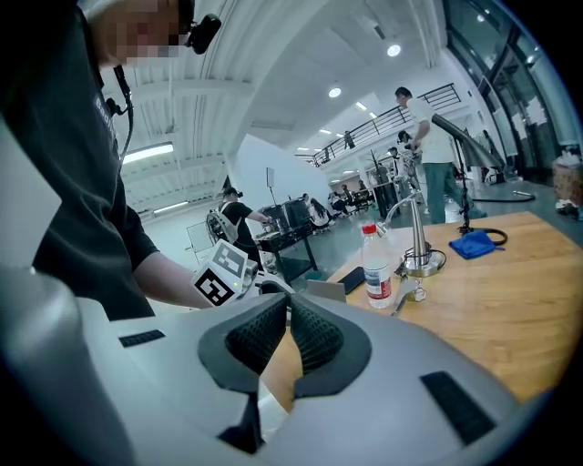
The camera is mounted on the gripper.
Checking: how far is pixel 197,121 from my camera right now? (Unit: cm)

approx. 162 centimetres

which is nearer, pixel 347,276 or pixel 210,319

pixel 210,319

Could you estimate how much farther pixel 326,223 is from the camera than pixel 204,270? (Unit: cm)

approx. 293 centimetres

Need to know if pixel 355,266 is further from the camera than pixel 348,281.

yes

